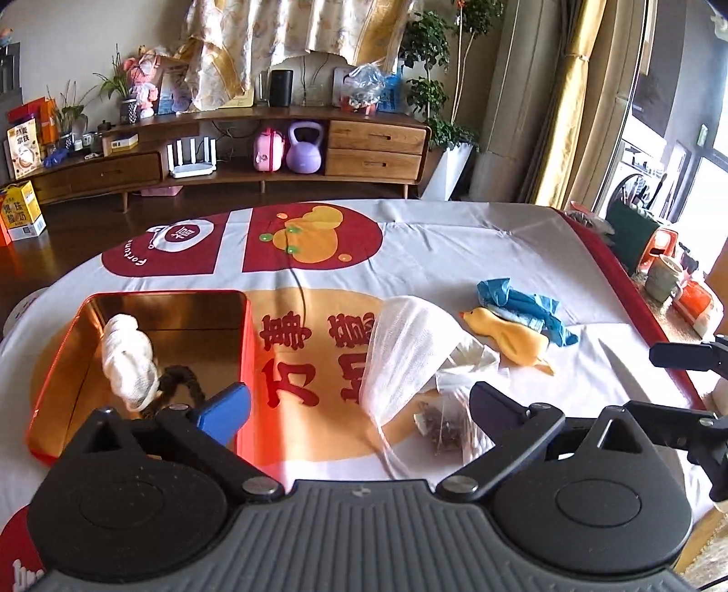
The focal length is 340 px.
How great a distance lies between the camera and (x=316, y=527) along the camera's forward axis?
0.046 meters

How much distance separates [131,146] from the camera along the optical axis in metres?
1.304

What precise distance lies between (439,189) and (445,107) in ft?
1.596

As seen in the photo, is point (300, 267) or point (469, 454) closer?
point (469, 454)

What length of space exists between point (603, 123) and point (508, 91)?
0.561 meters

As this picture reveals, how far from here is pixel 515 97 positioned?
145.6 centimetres

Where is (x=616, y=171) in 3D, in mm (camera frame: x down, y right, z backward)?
(-775, 1500, -1468)

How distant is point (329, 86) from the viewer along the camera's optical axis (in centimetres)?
162.0

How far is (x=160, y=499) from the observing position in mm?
46

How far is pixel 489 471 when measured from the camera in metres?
0.061

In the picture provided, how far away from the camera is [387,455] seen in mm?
261

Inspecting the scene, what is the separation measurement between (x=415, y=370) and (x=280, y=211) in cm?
40.5

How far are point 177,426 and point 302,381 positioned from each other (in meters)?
0.233

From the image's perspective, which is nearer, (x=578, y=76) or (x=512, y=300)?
(x=512, y=300)

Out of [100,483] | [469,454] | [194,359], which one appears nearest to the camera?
[100,483]

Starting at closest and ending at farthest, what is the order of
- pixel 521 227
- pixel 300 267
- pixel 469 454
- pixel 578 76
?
pixel 469 454 → pixel 300 267 → pixel 521 227 → pixel 578 76

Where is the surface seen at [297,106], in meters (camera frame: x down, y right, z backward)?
(-1.072, -0.341, -1.611)

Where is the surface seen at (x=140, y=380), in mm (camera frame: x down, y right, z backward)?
(64, -183, -235)

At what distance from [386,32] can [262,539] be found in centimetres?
197.7

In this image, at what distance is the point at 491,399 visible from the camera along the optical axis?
12.1cm

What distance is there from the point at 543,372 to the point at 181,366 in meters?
0.385

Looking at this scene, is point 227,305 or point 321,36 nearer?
point 227,305

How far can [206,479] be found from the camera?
0.055 meters
